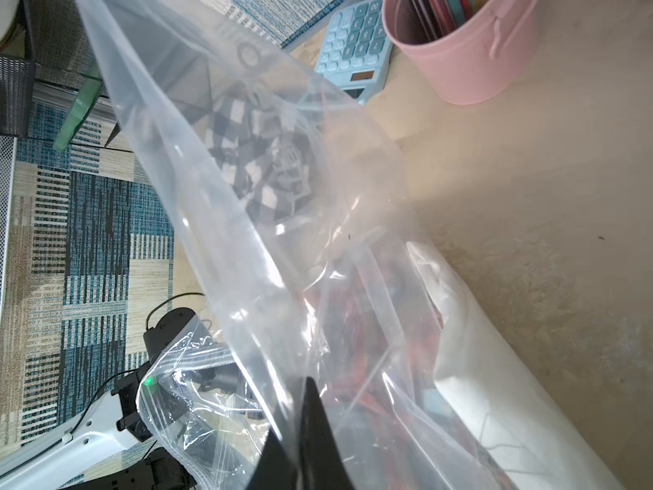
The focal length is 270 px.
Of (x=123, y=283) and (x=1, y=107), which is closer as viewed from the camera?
(x=1, y=107)

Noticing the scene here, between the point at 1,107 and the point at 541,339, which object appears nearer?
the point at 541,339

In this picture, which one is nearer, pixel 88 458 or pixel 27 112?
pixel 88 458

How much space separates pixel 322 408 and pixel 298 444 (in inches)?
0.51

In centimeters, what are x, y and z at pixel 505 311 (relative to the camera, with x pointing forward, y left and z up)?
(27.9, -16.6, -5.8)

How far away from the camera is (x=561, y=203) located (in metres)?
0.258

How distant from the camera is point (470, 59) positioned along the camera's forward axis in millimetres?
229

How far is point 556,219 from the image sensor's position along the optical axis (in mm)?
260

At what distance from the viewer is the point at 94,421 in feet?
1.010

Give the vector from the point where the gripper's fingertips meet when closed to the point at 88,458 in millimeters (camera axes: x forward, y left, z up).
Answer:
(212, 282, -195)

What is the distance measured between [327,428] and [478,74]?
0.929 ft

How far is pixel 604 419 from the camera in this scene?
0.239 meters

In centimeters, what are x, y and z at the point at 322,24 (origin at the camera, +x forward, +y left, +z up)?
(45.0, 0.9, 33.9)

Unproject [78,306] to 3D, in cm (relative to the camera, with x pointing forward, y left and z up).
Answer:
(64.4, 64.6, -14.9)

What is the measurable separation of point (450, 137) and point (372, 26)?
6.96 inches

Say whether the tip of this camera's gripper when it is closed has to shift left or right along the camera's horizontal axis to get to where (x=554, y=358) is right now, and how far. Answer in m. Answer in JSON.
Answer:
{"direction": "right", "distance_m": 0.202}

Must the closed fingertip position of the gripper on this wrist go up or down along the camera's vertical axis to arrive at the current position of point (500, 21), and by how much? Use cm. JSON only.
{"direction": "up", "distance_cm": 19.5}

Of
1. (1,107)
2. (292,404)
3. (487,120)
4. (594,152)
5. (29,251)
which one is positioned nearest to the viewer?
(292,404)

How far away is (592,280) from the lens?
24.5 centimetres

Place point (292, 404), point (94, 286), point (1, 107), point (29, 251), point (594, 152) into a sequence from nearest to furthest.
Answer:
point (292, 404), point (594, 152), point (1, 107), point (29, 251), point (94, 286)

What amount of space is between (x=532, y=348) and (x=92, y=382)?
36.72 inches

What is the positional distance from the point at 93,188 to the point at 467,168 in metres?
0.860

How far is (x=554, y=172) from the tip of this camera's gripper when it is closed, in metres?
0.286

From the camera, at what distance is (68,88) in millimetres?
566

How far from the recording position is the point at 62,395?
61.7 centimetres

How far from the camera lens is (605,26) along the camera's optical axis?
245 mm

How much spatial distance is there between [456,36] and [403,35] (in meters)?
0.060
